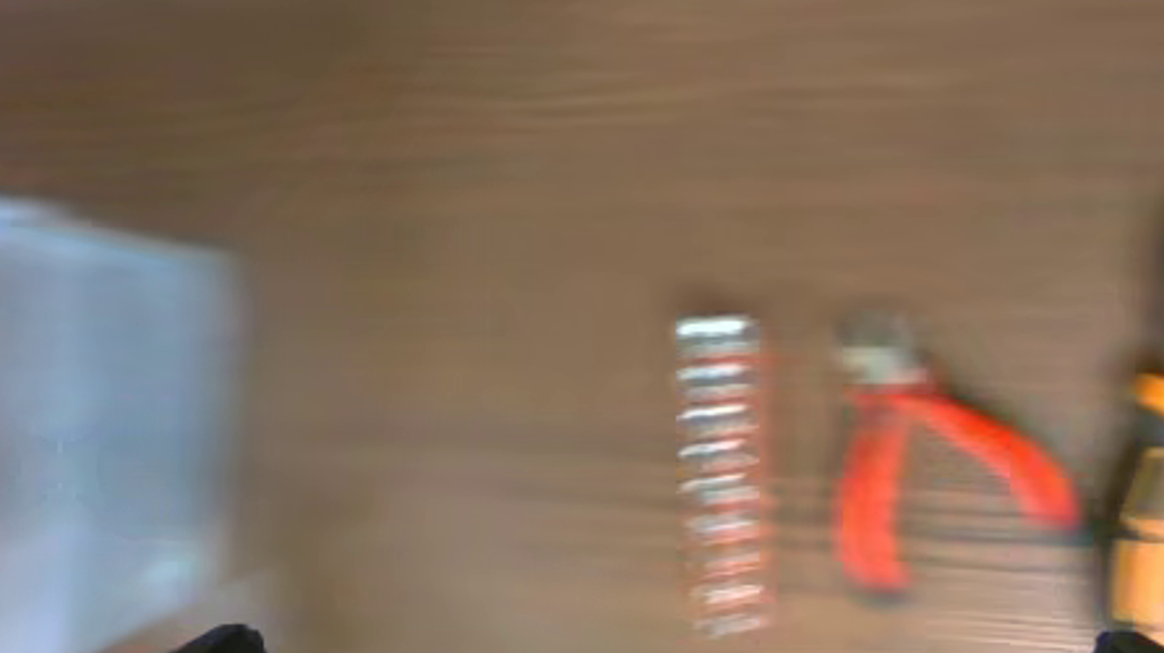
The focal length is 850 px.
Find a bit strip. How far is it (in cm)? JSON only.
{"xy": [724, 474], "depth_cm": 33.0}
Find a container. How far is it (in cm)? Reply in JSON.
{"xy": [22, 440], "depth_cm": 42.2}
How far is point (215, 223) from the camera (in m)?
0.383
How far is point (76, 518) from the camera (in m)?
0.377
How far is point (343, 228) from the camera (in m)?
0.366
